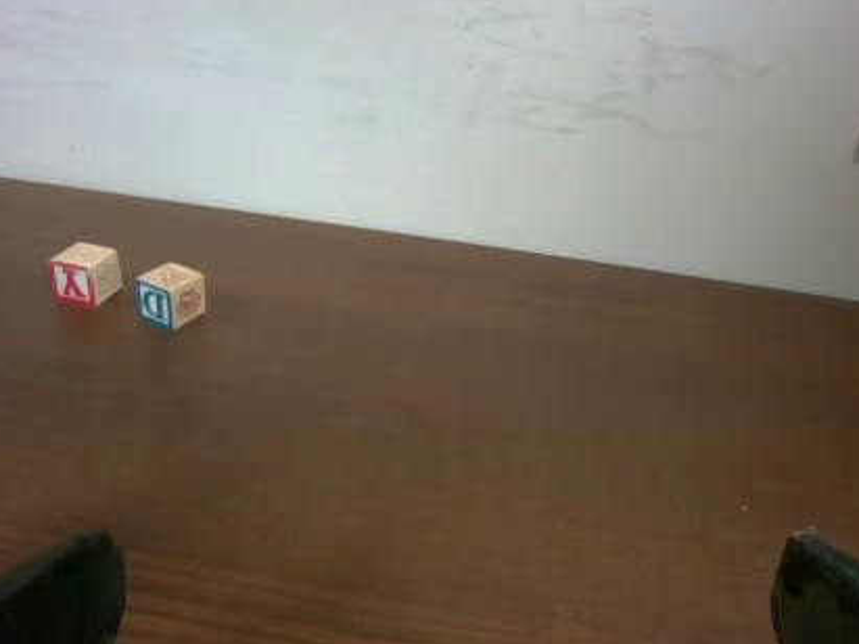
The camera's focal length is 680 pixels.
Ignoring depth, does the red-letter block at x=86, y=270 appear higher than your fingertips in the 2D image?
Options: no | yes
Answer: yes
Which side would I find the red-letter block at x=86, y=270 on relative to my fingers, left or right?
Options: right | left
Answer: left
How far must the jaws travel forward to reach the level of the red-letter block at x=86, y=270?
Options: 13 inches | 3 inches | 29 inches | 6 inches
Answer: 13 inches
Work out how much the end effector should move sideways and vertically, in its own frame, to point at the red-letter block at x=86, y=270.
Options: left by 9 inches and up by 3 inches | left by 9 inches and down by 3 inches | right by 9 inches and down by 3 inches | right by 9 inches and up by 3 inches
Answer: left by 9 inches and down by 3 inches
